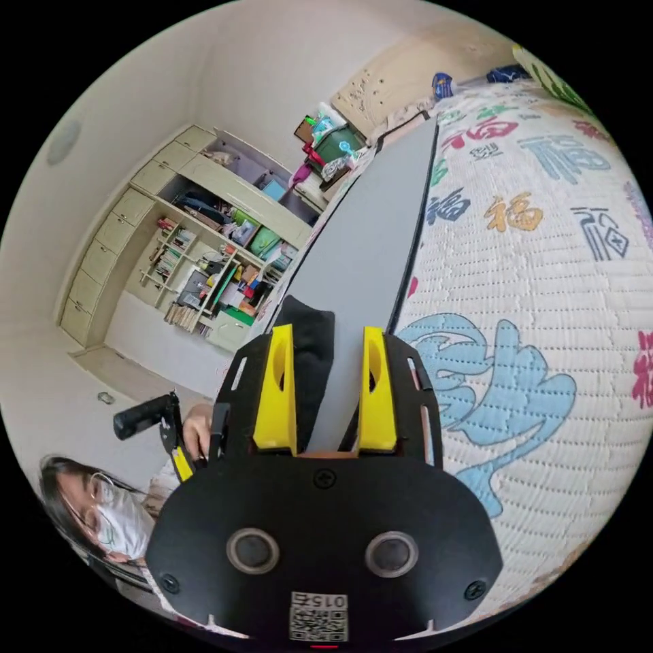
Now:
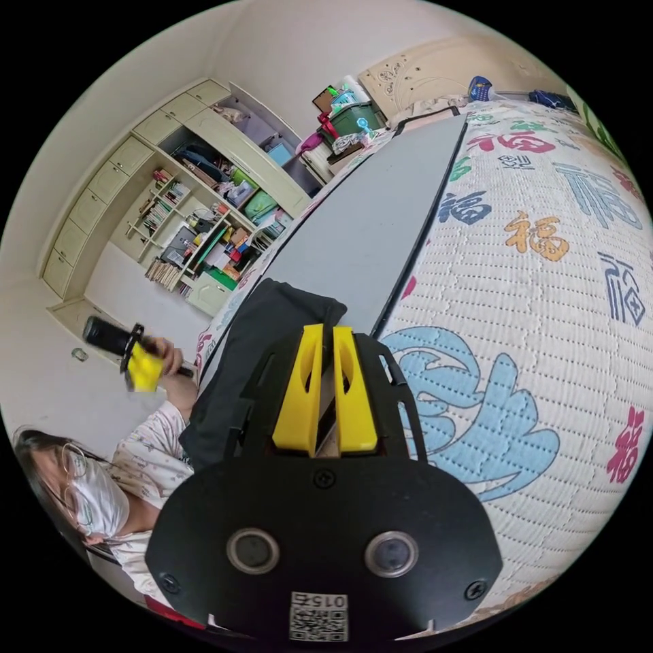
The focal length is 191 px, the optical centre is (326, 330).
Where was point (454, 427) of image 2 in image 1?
[473, 393]
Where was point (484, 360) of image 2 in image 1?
[487, 329]
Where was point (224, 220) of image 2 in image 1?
[232, 259]
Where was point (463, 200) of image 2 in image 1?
[445, 200]
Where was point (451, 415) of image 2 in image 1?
[469, 383]
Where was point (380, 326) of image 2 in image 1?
[393, 324]
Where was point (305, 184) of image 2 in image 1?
[304, 215]
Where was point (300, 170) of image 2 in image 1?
[297, 202]
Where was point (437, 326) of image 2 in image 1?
[442, 312]
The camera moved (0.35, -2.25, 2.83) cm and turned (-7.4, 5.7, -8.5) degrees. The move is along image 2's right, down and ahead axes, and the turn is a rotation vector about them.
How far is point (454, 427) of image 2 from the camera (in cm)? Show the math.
In image 1: (473, 393)
Lens distortion: too large to triangulate
Depth by eye ≈ 11.6 cm
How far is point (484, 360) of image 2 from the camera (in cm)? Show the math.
In image 1: (487, 329)
Lens distortion: too large to triangulate
Depth by eye ≈ 12.3 cm
